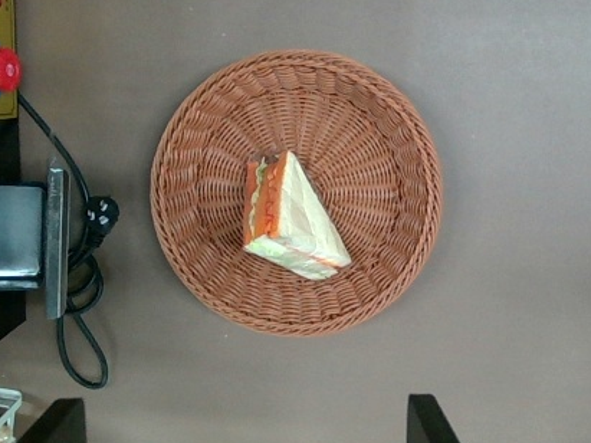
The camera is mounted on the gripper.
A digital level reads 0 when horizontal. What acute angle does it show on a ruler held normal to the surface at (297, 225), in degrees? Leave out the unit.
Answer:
21
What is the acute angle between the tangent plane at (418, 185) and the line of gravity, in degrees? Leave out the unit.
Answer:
29
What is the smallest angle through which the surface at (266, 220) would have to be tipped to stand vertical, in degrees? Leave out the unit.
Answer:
27
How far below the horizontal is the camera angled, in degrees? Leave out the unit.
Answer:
77
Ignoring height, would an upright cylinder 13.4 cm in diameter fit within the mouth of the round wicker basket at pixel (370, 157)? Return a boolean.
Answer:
true
